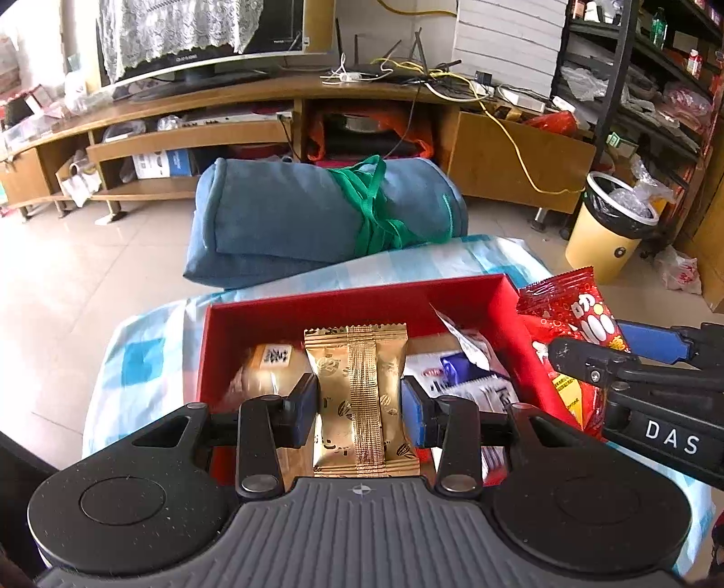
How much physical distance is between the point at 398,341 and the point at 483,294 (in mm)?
185

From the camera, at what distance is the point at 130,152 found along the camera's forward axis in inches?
28.15

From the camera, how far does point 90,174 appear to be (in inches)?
30.91

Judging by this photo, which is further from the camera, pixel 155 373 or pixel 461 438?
pixel 155 373

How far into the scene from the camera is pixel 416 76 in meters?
0.72

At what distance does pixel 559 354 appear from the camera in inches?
5.19

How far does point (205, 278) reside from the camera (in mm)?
329

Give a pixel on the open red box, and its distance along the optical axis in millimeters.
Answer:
[343,308], 282 millimeters

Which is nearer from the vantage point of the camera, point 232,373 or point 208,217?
point 232,373

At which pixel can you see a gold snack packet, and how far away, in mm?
(357, 388), 141 mm

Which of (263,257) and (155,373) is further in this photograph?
(263,257)

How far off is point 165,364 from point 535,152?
0.87 metres

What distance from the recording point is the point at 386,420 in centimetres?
13.4

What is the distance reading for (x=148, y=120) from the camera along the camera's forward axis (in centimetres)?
69.8

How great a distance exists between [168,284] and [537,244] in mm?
1034

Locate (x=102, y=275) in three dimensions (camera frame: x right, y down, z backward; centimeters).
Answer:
(-70.6, -8.1, -72.8)

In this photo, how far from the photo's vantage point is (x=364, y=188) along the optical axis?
41.0 centimetres

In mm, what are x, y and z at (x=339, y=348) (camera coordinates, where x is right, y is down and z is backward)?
(-9, 20, -150)

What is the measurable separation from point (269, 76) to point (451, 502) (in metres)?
1.07

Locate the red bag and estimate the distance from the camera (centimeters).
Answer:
(576,324), 15.7 centimeters
